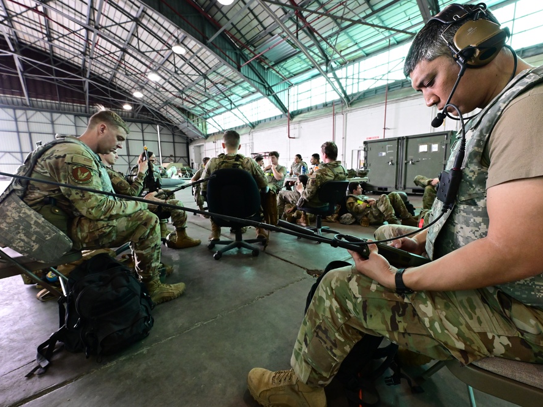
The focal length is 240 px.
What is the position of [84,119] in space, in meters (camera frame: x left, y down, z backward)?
(13.53, -6.13, -17.89)

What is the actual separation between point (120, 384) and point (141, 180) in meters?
2.29

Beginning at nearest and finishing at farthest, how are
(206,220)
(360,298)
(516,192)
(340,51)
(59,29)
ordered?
(516,192) < (360,298) < (206,220) < (340,51) < (59,29)

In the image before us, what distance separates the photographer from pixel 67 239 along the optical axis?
4.95 feet

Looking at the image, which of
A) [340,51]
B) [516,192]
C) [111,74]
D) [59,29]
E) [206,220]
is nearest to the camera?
[516,192]

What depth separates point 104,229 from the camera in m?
1.66

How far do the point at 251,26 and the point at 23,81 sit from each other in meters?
15.5

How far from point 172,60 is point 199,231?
456 inches

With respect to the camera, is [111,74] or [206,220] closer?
[206,220]

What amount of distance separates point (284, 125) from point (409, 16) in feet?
23.5

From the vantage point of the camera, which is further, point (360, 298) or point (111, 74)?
point (111, 74)

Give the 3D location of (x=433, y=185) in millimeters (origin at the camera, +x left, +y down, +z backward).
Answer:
(-2382, -261, -3371)

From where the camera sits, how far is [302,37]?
832 centimetres

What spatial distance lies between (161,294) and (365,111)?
976 cm

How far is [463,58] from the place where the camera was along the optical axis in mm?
643

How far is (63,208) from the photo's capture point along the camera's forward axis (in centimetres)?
163

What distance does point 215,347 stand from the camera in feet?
4.50

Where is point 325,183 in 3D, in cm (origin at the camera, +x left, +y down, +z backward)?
(-69, -26, -299)

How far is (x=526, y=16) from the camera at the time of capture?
5.50 meters

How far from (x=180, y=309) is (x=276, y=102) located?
1218 centimetres

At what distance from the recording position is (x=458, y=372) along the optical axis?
0.65m

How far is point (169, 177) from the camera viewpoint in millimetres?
12020

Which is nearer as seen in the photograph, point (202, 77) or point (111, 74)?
point (202, 77)
